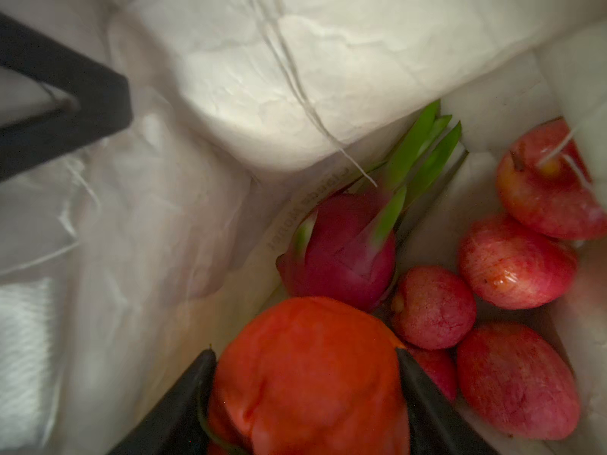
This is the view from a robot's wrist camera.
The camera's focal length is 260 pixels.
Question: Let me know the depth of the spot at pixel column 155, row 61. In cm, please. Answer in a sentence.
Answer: I'd estimate 8.2 cm.

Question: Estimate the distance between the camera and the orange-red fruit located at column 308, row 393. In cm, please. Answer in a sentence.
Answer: The orange-red fruit located at column 308, row 393 sits about 7.2 cm away.

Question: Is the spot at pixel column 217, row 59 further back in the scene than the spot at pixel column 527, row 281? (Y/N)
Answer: N

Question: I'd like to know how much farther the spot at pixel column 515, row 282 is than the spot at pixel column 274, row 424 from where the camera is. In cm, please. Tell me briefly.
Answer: Approximately 8.9 cm.

